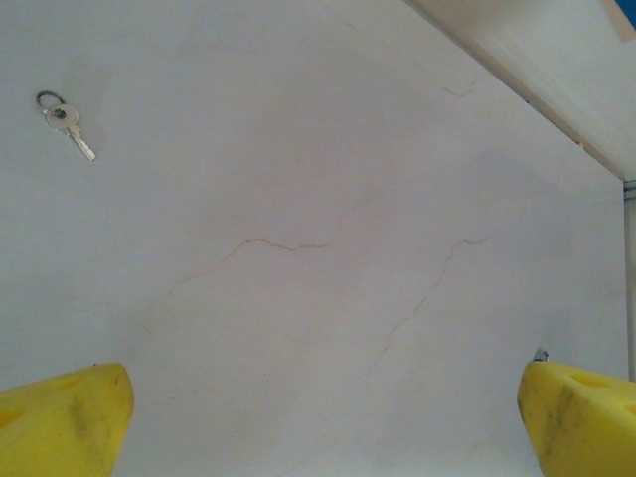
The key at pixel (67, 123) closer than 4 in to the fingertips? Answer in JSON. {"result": false}
